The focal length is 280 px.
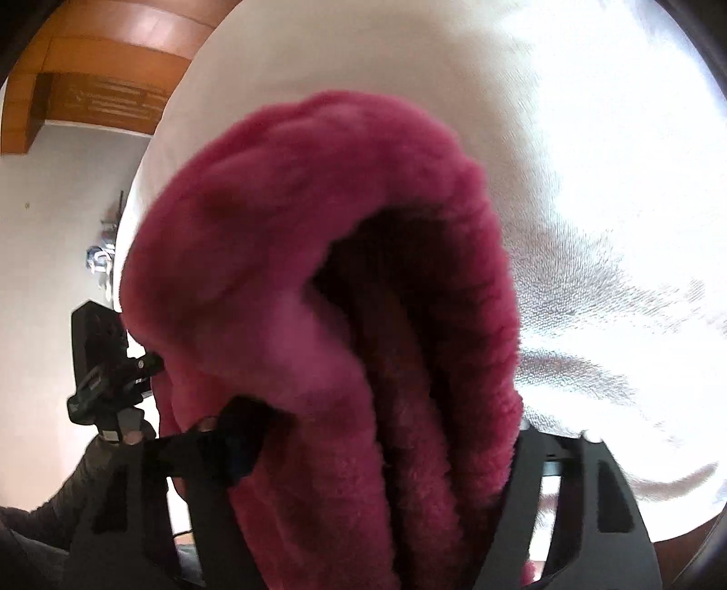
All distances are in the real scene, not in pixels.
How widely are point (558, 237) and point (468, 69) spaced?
9.8 cm

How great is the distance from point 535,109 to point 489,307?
0.109m

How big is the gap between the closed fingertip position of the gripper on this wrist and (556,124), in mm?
155

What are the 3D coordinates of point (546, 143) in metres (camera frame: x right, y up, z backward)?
(0.085, 0.072, -0.094)

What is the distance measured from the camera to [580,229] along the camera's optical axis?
3.66 inches

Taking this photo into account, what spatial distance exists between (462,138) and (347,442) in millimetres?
136

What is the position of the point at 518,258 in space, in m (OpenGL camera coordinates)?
(0.070, 0.018, -0.111)

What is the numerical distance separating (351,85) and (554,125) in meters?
0.118

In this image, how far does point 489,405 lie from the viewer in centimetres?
6.7

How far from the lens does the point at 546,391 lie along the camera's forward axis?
0.109 metres

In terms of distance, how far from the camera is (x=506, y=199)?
0.109 m

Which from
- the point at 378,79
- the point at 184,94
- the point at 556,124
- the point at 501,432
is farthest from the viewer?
the point at 184,94

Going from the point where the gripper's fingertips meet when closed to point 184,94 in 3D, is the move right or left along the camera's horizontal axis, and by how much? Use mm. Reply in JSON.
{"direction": "left", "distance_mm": 279}

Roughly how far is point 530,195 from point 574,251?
0.105ft

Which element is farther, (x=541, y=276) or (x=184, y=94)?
(x=184, y=94)

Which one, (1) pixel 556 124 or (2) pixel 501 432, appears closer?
(2) pixel 501 432

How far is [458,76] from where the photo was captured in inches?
4.18

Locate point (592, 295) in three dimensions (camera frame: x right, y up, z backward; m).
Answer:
(0.102, 0.002, -0.094)

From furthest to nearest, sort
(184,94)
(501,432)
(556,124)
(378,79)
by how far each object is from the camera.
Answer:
1. (184,94)
2. (378,79)
3. (556,124)
4. (501,432)

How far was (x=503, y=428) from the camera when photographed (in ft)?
0.212

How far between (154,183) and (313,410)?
19.12 inches

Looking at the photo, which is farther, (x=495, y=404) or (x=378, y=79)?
(x=378, y=79)

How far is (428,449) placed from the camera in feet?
0.242

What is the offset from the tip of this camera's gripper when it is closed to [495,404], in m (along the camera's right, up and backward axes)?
(0.035, 0.008, 0.063)

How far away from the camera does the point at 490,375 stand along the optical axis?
0.067 metres

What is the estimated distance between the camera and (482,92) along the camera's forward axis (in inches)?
4.01
